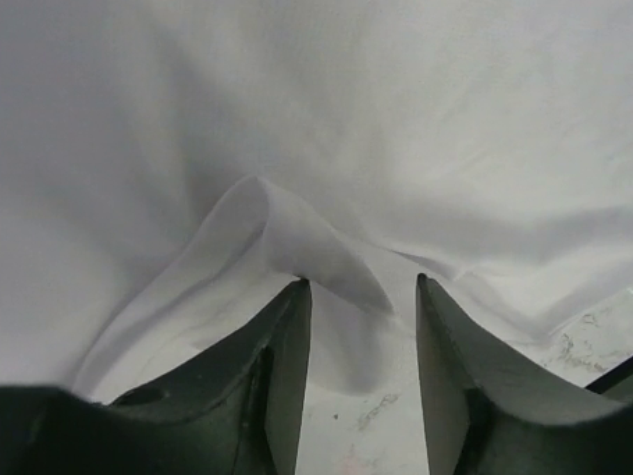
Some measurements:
How far does the camera sit from the spot at pixel <267, 330>? (Unit: cm)
10.6 cm

Depth reading at the spot at pixel <463, 138>? (Unit: cm)
16.3 cm

Which object lies further away from the lens, the spot at pixel <427, 340> or the spot at pixel <518, 355>?
the spot at pixel <427, 340>

Estimate the real-world distance between the spot at pixel <529, 42> and the spot at pixel <427, 340>. (Unit: cm)
8.8 cm

What's the camera-distance offset of the spot at pixel <411, 275> beyond the spot at pixel <292, 236>? (Unit: cm)
3.2 cm

What's the camera depth reading for the spot at pixel <529, 42>? (Unit: cm)
14.7 cm

